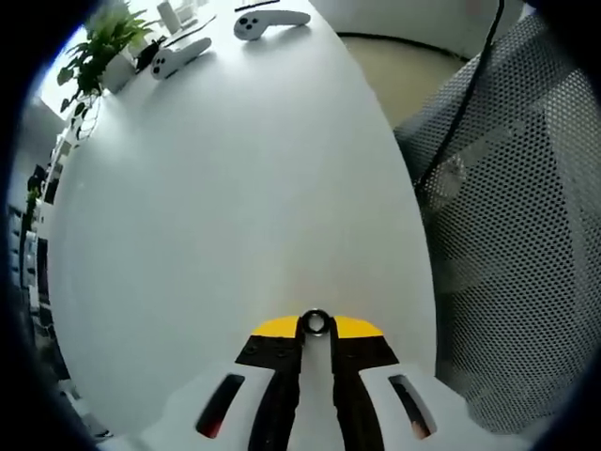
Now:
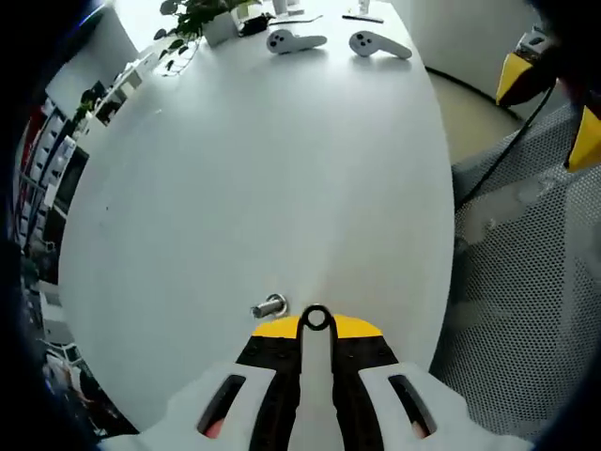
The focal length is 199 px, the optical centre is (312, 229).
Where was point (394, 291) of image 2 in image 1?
hidden
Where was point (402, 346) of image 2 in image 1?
hidden
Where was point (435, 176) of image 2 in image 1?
[374, 152]
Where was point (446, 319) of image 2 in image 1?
[437, 333]
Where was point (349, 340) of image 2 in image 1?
on the gripper
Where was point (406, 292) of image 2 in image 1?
hidden
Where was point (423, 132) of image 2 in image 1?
[344, 98]
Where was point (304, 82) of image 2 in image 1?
[195, 95]
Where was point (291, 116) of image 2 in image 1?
[183, 144]
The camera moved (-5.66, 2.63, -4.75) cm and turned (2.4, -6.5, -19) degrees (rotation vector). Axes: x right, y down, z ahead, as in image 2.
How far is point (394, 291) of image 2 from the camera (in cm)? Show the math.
Same point in image 1: hidden, so can't triangulate
Depth by eye ≈ 16.4 cm
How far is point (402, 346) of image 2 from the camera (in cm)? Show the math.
Same point in image 1: hidden, so can't triangulate
Depth by eye ≈ 14.8 cm
